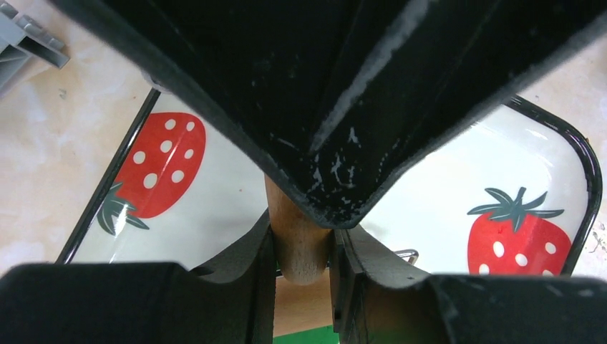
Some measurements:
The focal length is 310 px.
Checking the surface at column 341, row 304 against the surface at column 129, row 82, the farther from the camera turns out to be the surface at column 129, row 82.
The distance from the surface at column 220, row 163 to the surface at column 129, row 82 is 7 cm.
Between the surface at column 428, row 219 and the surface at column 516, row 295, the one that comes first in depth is the surface at column 516, row 295.
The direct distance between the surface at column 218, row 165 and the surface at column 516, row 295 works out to 17 cm.
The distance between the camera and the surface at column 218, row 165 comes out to 19 cm.
